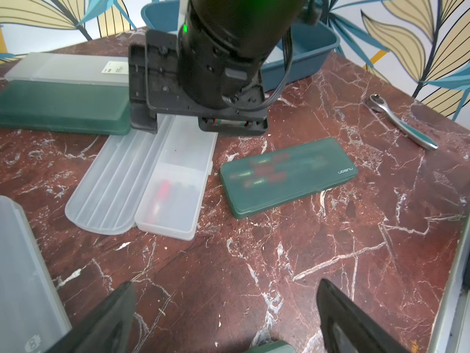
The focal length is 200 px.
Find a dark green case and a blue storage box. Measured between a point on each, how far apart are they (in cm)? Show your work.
Dark green case: at (265, 180), depth ≈ 26.9 cm
Blue storage box: at (314, 41), depth ≈ 45.0 cm
Offset in the image plane ≈ 32.9 cm
Depth offset = 45.0 - 26.9 = 18.1 cm
Distance = √(offset in the image plane² + depth offset²) = √(32.9² + 18.1²) = 37.6 cm
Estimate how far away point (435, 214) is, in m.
0.303
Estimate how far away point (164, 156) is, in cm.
26.9
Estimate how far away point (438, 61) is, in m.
0.451
